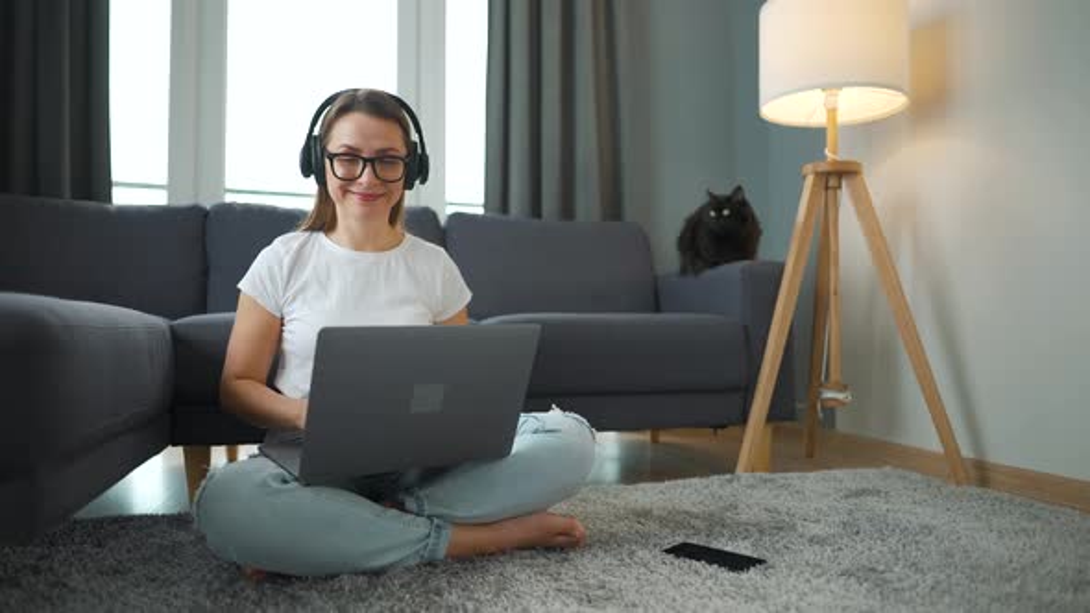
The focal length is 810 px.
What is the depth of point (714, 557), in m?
1.268
